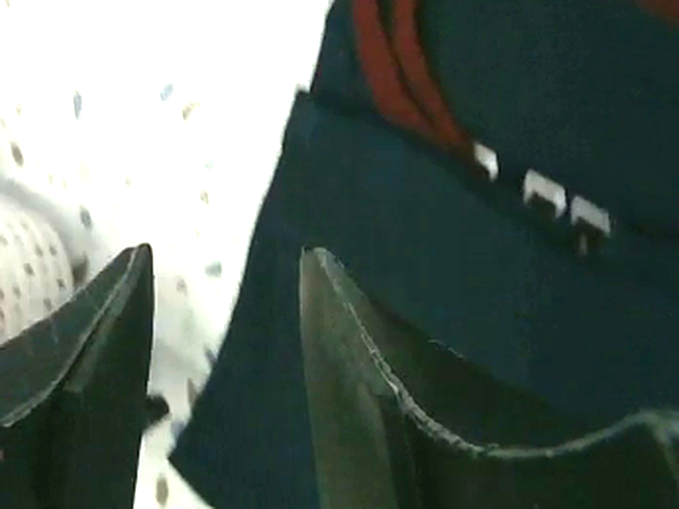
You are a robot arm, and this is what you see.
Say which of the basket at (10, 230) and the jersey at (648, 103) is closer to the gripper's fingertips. The answer is the jersey.
